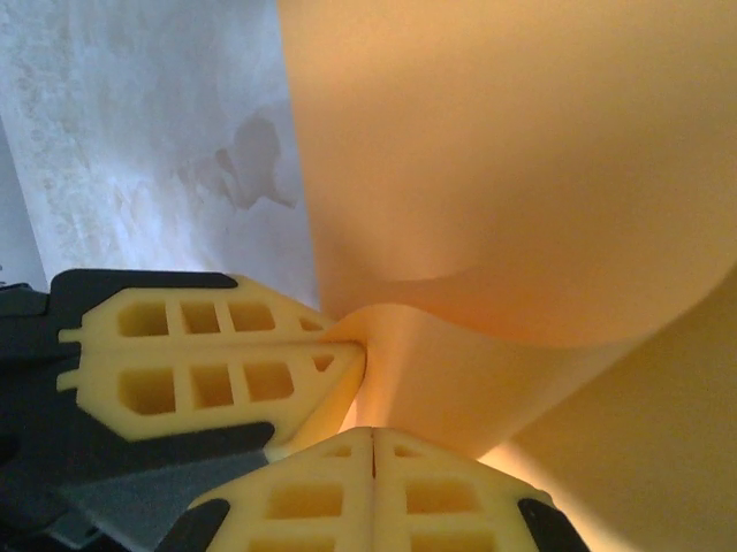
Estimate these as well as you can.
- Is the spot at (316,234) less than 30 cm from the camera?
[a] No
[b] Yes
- b
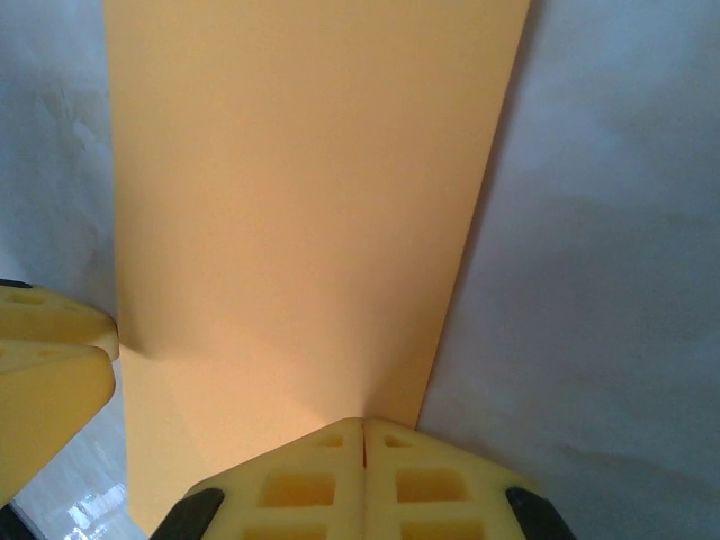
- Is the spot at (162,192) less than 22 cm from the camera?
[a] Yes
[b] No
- a
